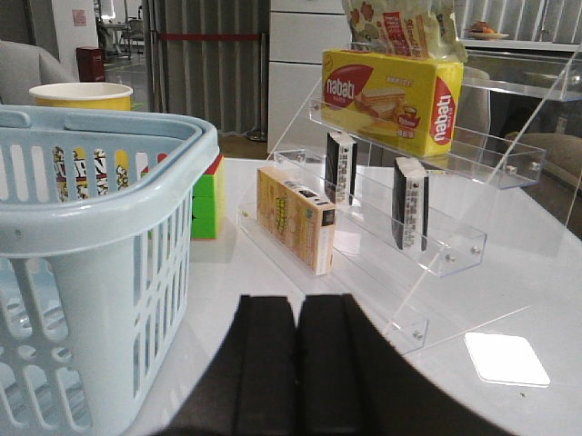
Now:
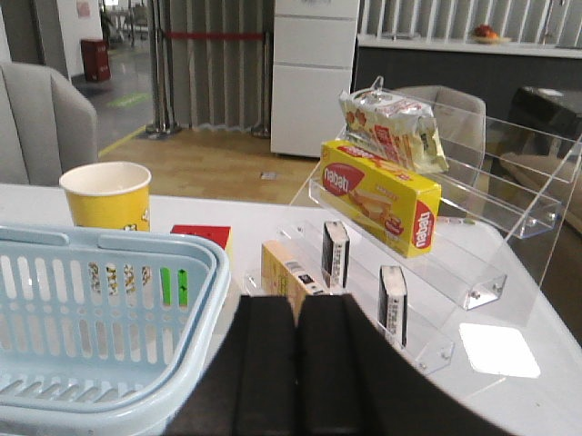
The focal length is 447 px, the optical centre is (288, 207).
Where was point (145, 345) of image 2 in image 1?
hidden
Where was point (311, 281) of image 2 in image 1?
[314, 195]
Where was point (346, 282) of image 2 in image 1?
[353, 195]
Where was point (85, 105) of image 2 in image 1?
hidden
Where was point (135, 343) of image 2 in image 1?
hidden
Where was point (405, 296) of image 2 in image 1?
[426, 179]
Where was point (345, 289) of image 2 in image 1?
[351, 206]
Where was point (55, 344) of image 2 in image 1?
hidden
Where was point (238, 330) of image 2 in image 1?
on the gripper
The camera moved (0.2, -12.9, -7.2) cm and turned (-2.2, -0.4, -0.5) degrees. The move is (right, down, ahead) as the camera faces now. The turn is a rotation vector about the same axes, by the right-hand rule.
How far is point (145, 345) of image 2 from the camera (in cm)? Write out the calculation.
Match in image 1: hidden, so can't triangulate
Depth by eye ≈ 50.3 cm
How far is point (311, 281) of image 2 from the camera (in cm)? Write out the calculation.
Match in image 1: (314, 195)
Lens distortion: small
Without the rotation = (314, 195) rotated by (2.2, 0.4, 0.5) degrees = (317, 178)
Disparity in y = 178 − 281 = -103 px
Pixels from centre = 178 − 207 = -29 px
Depth = (focal length × move down − pixels from centre × move ahead) / disparity = (447 × (-12.9) − (-29) × (-7.2)) / (-103) = (-5766.3 − 208.8) / (-103) = -5975.1 / (-103) = 58.0 cm
